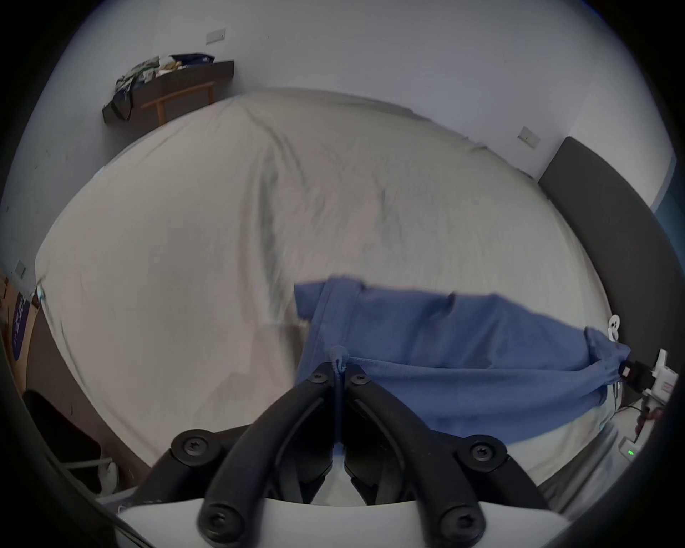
(1) How much distance separates the camera from the surface at column 249, row 281 in mm? Answer in JSON.
Solution: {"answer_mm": 171}
(2) Please report the distance between the lens and the surface at column 205, row 310. (Unit: mm) Answer in JSON.
Solution: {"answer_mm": 147}
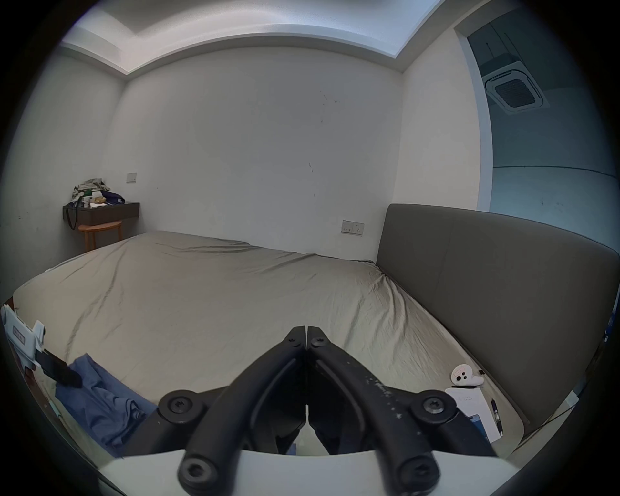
(3) How much distance separates the camera from the surface at column 462, row 193 in mm? Answer in JSON.
Solution: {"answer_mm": 641}
(4) Please report the distance between the lens and the surface at column 222, row 118. (Unit: mm) Answer in JSON.
Solution: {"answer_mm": 1135}
